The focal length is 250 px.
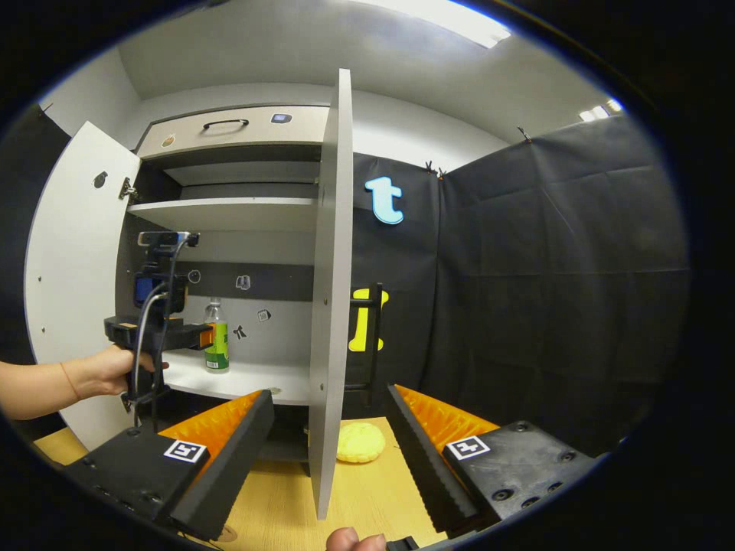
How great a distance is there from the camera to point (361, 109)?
133.4 centimetres

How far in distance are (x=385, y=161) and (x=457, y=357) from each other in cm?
118.7

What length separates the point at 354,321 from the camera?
105.2 centimetres

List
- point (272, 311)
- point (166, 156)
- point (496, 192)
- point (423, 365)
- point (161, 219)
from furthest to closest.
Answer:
point (423, 365) > point (496, 192) > point (272, 311) > point (161, 219) > point (166, 156)

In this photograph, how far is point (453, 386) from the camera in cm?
99.7

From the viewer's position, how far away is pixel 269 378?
0.539 meters

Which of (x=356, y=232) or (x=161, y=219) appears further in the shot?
(x=356, y=232)

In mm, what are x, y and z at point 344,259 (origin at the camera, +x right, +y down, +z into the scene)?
(-19, -15, 198)

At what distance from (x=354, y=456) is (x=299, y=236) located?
0.793m

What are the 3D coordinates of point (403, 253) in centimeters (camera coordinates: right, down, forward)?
(17.4, -11.9, 117.4)

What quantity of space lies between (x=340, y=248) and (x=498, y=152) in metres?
1.191

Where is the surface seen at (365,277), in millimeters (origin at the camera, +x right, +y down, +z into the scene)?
(-8, 10, 1094)

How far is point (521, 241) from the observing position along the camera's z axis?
32.65 inches

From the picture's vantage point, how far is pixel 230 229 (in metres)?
0.657

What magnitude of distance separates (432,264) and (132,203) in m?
1.248

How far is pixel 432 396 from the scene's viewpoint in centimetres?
108.3

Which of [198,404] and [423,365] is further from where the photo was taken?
[423,365]

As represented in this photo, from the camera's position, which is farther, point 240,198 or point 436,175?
point 436,175

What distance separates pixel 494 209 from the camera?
3.149 ft

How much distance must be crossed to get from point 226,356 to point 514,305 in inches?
38.94

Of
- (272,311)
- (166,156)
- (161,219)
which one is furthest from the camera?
(272,311)

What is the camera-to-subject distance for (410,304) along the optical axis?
1.168 meters

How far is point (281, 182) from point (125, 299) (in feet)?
1.982
